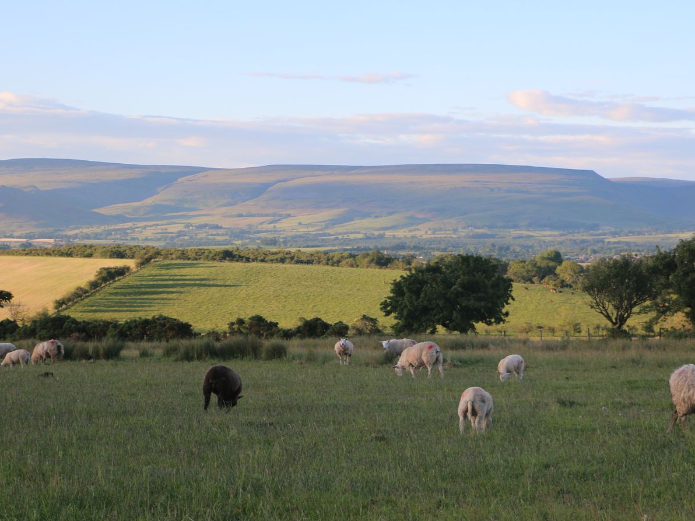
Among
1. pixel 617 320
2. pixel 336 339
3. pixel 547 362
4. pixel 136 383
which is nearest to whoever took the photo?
pixel 136 383

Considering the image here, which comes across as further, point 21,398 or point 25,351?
point 25,351

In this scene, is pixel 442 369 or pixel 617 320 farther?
pixel 617 320

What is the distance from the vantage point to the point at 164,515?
913 cm

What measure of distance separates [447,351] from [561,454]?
22536 mm

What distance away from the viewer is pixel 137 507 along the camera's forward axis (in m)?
9.43

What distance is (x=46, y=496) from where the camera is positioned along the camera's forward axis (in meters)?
9.70

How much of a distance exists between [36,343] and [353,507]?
37.7 m

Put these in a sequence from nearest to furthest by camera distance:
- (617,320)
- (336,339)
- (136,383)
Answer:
(136,383) → (336,339) → (617,320)

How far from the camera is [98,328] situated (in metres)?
48.9

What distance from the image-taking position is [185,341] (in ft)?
116

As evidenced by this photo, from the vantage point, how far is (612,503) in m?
9.21

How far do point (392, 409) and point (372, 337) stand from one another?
24144 millimetres

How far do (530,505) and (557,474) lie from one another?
5.79 feet

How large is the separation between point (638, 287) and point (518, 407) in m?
45.4

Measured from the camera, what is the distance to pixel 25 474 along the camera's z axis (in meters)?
11.0

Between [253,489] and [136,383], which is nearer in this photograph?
[253,489]

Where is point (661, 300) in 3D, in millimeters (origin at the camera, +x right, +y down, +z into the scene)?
(18733, 2407, 45927)

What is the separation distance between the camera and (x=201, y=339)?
36273mm

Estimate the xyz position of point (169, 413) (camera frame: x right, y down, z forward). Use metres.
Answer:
(-3.76, 3.28, 17.46)

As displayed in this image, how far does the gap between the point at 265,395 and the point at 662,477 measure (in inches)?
471

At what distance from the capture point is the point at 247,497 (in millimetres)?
9767

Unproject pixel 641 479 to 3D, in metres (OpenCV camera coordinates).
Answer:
(3.89, 2.92, 10.24)
